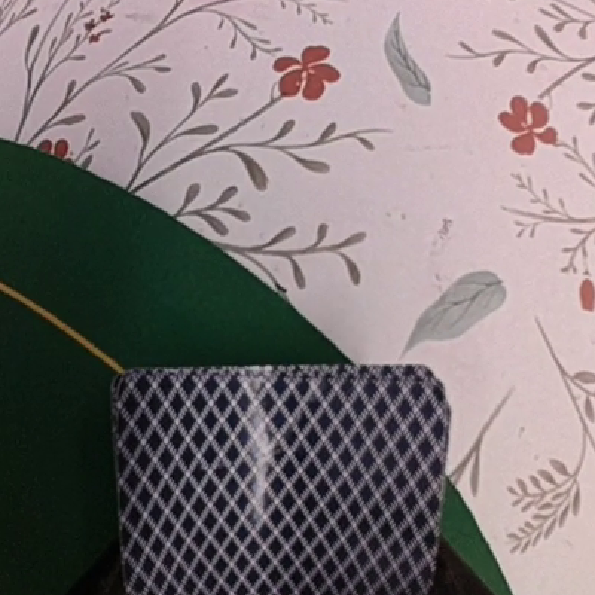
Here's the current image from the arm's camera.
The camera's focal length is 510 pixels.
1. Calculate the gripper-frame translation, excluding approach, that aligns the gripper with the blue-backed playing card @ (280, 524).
That's 0 millimeters left and 23 millimeters up.
